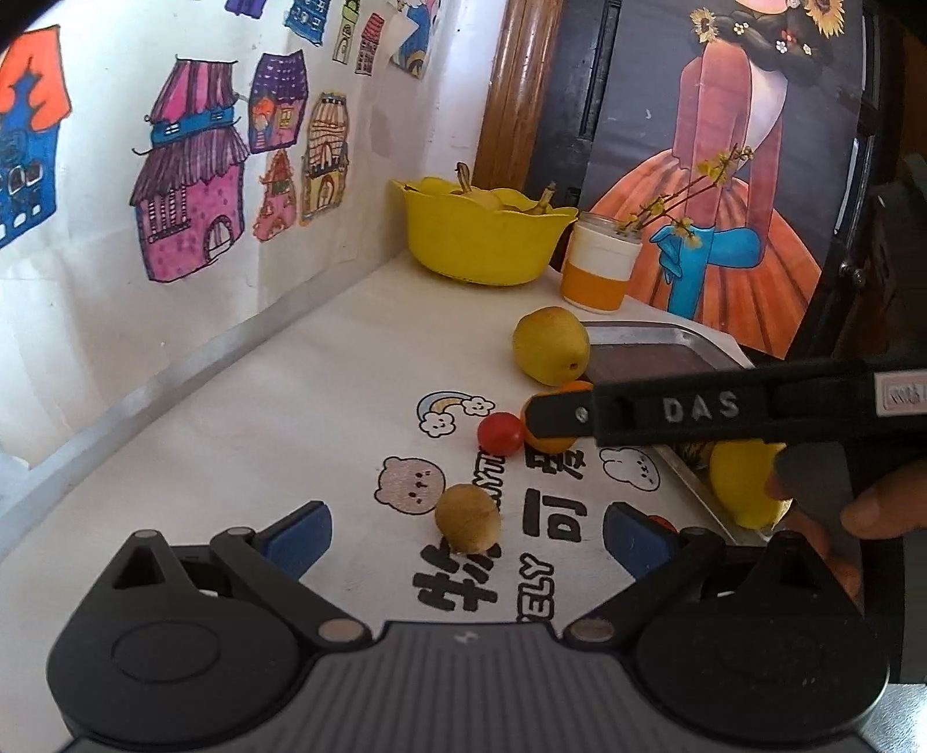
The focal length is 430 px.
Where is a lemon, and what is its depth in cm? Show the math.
Position in the image: (548, 341)
Opposite edges: (516, 362), (587, 332)
Size in the image = √((587 − 516)² + (362 − 332)²) = 77 px
Physical size ≈ 5.3 cm
Depth = focal length × physical size ÷ size in the image = 430 × 5.3 ÷ 77 = 29.6 cm
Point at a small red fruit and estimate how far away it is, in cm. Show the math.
Position in the image: (500, 435)
Opposite edges: (501, 412), (501, 456)
Size in the image = 456 − 412 = 44 px
Physical size ≈ 2.3 cm
Depth = focal length × physical size ÷ size in the image = 430 × 2.3 ÷ 44 = 22.5 cm
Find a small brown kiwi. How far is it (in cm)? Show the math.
Position in the image: (468, 519)
Opposite edges: (449, 488), (487, 549)
Size in the image = √((487 − 449)² + (549 − 488)²) = 72 px
Physical size ≈ 2.8 cm
Depth = focal length × physical size ÷ size in the image = 430 × 2.8 ÷ 72 = 16.7 cm
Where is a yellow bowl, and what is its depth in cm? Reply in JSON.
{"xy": [468, 241], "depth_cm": 40.6}
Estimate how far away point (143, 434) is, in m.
0.163
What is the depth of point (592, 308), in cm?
46.8
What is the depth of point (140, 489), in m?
0.139
